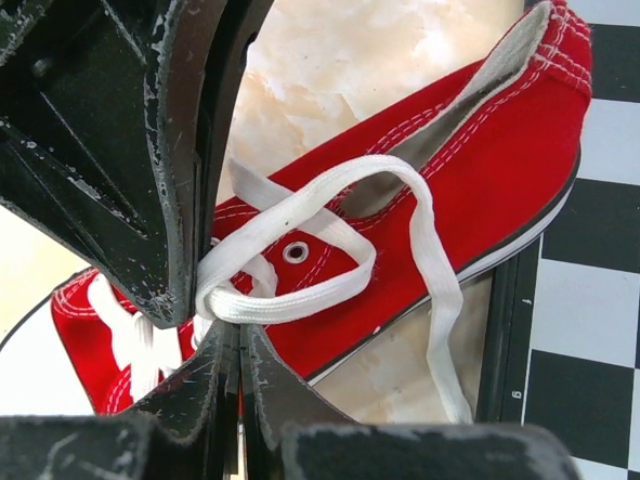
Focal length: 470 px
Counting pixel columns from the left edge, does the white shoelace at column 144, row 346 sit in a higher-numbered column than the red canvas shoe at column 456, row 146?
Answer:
no
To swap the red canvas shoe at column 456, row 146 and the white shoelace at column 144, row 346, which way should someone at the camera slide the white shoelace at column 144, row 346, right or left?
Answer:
right
